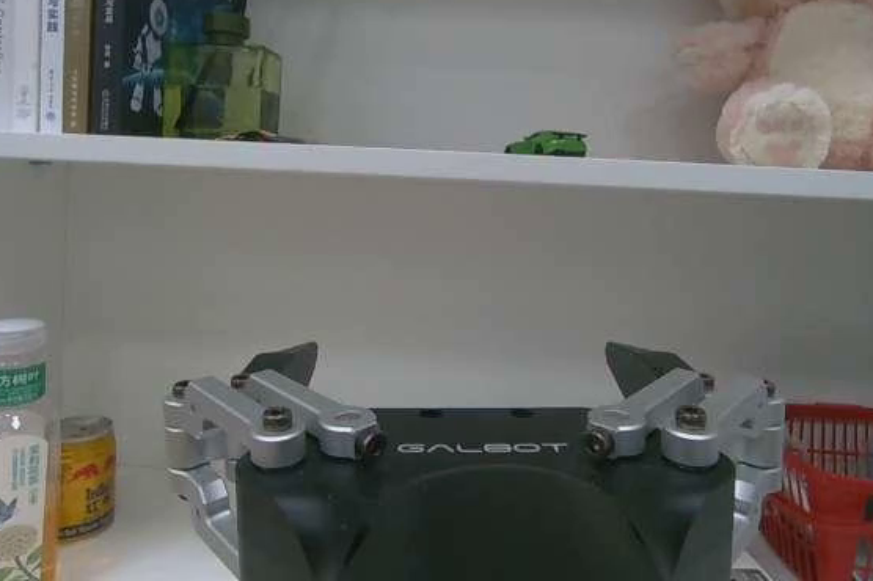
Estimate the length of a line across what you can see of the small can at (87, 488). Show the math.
Actual size ≈ 10.0 cm
Edge pixels: (86, 536), (89, 416)
Apparent size = √((89 - 86)² + (536 - 416)²) = 120 px
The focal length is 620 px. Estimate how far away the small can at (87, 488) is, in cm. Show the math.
Distance = focal length × actual size / apparent size = 620 × 10.0 / 120 = 51.7 cm
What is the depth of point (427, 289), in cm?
65.2
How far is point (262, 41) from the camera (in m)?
0.647
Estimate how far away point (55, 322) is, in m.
0.657
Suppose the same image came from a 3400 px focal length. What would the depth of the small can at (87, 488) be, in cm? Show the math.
Distance = focal length × actual size / apparent size = 3400 × 10.0 / 120 = 283.3 cm
